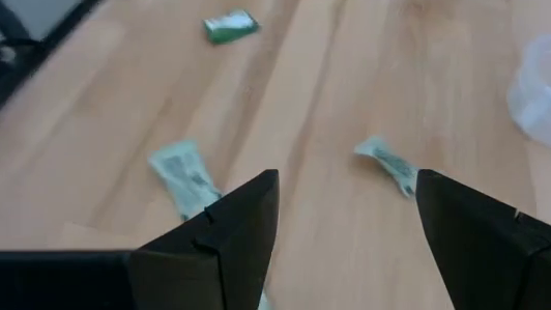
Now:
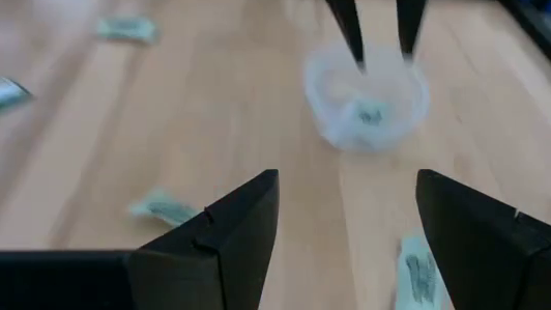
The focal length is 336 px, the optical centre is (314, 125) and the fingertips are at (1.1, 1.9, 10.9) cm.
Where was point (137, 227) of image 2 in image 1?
[358, 167]
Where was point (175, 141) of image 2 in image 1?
[382, 94]
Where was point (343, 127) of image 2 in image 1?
[537, 116]
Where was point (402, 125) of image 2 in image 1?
out of view
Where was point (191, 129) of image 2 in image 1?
[394, 85]
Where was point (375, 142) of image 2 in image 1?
out of view
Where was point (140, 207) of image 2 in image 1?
[362, 150]
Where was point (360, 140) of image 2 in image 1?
[550, 134]
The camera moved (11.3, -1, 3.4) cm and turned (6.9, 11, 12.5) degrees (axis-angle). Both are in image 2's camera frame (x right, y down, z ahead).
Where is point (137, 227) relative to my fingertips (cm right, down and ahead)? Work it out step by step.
Same point in image 1: (358, 167)
Lens distortion: small
With the camera's turn undone = (358, 167) rotated by (-6.9, -11, -12.5) degrees = (306, 204)
Disparity in x = 306 - 137 = 169 px
Pixels from centre = 306 - 314 = -8 px
Depth = (focal length * move right - pixels from centre * move ahead) / disparity = (336 * 11.3 - (-8) * 3.4) / 169 = (3796.8 - (-27.2)) / 169 = 3824 / 169 = 22.6 cm
Right of the camera ≈ -12.0 cm
Down from the camera ≈ 7.0 cm
Offset = (right, down, depth) - fingertips = (-12.0, 7.0, 22.6) - (1.1, 1.9, 10.9) = (-13.1, 5.1, 11.7) cm
Would the fingertips close on that exact spot? no
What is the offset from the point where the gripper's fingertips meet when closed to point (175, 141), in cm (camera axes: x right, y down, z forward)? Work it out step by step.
Same point in image 1: (382, 94)
Lens distortion: small
With the camera's turn undone = (382, 94) rotated by (-6.9, -11, -12.5) degrees = (313, 128)
Disparity in x = 313 - 175 = 138 px
Pixels from centre = 313 - 314 = -1 px
Depth = (focal length * move right - pixels from centre * move ahead) / disparity = (336 * 11.3 - (-1) * 3.4) / 138 = (3796.8 - (-3.4)) / 138 = 3800.2 / 138 = 27.5 cm
Right of the camera = (x - centre x) * depth / focal length = (175 - 314) * 27.5 / 336 = -11.4 cm
Down from the camera = (y - centre y) * depth / focal length = (141 - 125) * 27.5 / 336 = 1.3 cm
Offset = (right, down, depth) - fingertips = (-11.4, 1.3, 27.5) - (1.1, 1.9, 10.9) = (-12.5, -0.6, 16.6) cm
Would the fingertips close on that exact spot? no
